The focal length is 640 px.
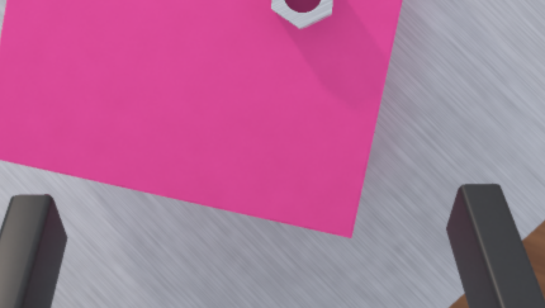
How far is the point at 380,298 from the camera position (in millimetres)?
252

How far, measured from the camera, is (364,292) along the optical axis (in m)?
0.252

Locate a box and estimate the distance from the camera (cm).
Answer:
(189,18), 17.7 cm

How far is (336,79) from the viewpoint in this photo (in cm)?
17.6

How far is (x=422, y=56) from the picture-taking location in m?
0.238

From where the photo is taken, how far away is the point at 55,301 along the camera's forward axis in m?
0.262
